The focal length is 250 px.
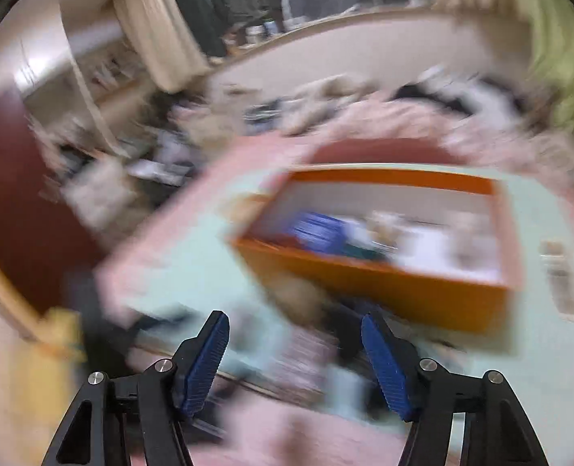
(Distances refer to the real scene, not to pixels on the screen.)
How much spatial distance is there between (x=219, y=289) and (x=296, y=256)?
0.446 feet

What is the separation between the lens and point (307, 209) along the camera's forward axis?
0.286m

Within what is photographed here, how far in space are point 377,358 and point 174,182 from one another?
1.631m

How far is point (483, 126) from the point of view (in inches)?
24.42

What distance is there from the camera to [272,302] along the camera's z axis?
0.752ft

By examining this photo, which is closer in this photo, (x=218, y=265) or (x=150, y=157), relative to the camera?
(x=218, y=265)

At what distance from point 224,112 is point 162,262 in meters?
1.258

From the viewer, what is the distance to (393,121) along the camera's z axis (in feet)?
1.779

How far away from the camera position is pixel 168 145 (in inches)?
59.90

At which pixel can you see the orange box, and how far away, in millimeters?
(375, 280), 148 millimeters

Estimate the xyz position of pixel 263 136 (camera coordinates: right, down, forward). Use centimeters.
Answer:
(-14.1, -56.7, 138.2)

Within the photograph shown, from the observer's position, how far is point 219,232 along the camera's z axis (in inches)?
14.61

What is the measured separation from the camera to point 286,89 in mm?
1396

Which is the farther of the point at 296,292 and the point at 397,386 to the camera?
the point at 296,292

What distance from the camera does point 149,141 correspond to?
1765 millimetres

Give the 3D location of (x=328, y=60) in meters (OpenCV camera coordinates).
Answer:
(0.223, -0.985, 1.147)

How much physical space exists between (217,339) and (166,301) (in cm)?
24.4

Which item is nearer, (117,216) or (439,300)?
(439,300)
